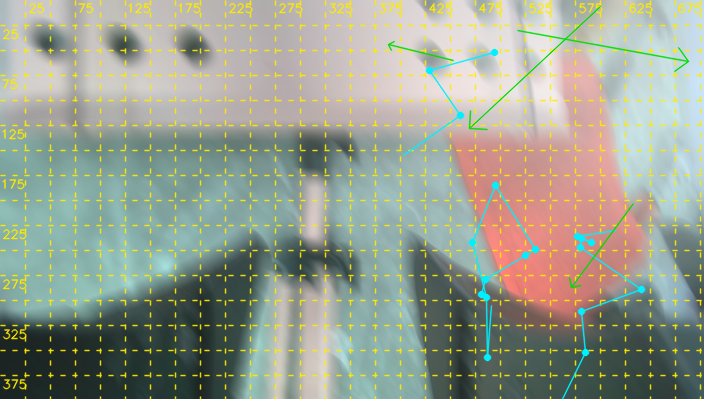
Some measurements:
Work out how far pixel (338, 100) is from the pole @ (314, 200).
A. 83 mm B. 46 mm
A
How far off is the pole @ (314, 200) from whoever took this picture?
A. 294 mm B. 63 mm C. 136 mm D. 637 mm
A
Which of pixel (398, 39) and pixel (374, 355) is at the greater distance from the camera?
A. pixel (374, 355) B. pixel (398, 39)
A
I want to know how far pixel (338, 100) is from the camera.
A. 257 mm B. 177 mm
A
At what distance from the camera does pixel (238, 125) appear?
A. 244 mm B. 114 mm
A
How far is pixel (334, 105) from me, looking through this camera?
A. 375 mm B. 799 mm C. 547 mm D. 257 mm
D
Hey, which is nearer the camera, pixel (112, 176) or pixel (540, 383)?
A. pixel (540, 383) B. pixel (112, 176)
A
